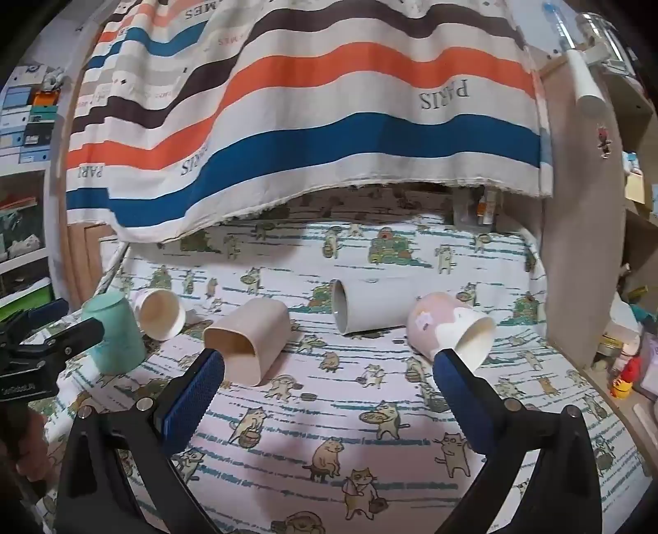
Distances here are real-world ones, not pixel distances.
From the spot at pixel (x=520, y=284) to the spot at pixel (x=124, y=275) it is 88 cm.
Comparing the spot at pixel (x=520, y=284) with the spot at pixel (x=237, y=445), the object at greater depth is the spot at pixel (x=520, y=284).
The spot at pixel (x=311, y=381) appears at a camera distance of 26 cm.
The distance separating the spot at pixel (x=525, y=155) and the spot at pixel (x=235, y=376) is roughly 53 cm.
